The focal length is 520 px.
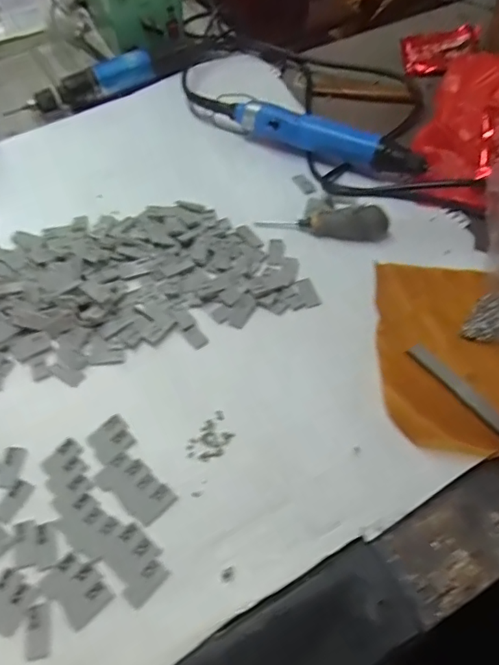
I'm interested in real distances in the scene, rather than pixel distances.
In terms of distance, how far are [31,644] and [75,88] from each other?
0.59 metres

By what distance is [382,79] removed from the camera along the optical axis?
677mm

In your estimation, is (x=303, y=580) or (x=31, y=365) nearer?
(x=303, y=580)

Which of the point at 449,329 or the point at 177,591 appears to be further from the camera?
the point at 449,329

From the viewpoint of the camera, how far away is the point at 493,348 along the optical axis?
0.42 meters

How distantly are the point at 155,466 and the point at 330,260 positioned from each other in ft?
0.80

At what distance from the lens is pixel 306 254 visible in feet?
1.59

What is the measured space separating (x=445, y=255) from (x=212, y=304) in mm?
218

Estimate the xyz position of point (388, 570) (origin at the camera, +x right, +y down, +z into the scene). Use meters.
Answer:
(0.085, 0.145, 0.319)

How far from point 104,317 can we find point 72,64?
49.2 centimetres

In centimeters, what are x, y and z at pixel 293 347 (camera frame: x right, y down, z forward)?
(3.5, 1.2, 41.8)

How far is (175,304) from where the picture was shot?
0.45 m

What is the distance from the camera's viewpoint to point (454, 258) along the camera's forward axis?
1.559 feet

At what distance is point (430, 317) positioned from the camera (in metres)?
0.44

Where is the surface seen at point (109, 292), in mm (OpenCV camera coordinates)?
(-119, -34, 442)

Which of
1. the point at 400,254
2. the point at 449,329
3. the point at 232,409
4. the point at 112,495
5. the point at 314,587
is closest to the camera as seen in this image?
the point at 314,587

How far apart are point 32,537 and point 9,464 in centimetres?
5.9

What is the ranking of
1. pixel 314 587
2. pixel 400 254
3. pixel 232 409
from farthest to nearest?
pixel 400 254 > pixel 232 409 > pixel 314 587

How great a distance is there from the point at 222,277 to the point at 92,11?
59.8cm

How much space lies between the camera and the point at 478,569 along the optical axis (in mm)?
320

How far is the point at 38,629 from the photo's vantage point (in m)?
0.31

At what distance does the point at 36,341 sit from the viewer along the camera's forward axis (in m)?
0.43

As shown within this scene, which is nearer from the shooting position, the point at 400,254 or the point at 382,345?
the point at 382,345
